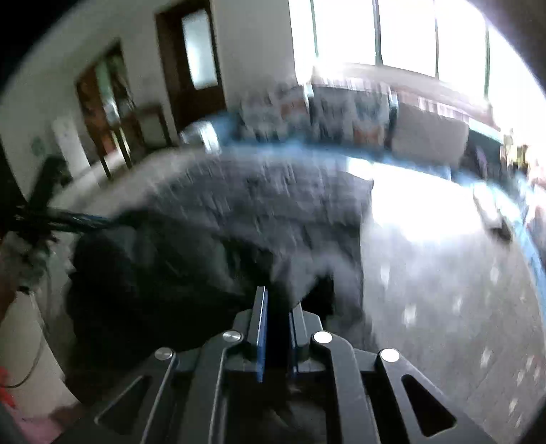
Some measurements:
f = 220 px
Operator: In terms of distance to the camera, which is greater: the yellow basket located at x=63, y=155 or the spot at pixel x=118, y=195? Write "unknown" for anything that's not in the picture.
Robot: unknown
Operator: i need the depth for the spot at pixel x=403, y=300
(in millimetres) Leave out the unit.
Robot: 226
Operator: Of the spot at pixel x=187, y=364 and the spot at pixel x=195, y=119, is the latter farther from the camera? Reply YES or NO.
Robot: YES.
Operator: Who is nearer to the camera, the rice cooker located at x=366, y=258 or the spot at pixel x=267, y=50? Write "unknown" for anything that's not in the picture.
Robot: unknown
